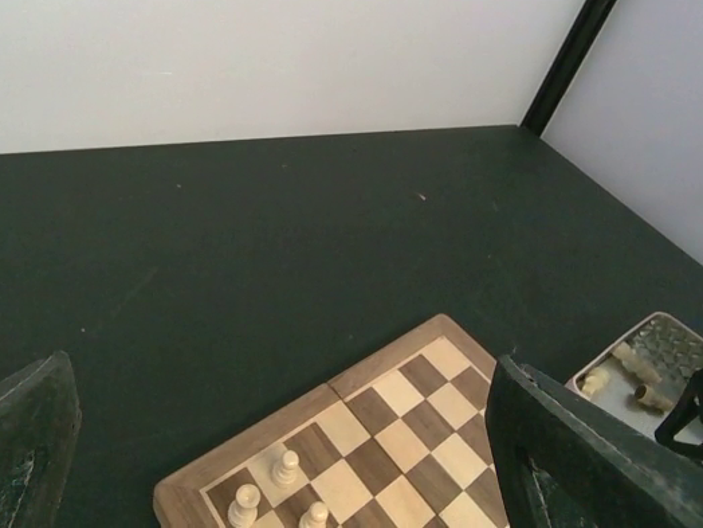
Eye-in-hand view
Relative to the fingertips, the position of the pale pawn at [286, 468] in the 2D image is lower.
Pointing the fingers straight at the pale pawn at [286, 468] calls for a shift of 0 mm right and 211 mm down.
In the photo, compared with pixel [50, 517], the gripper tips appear higher.
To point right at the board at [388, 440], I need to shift 72 mm right and 235 mm down.
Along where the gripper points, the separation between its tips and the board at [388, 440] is 192 mm.
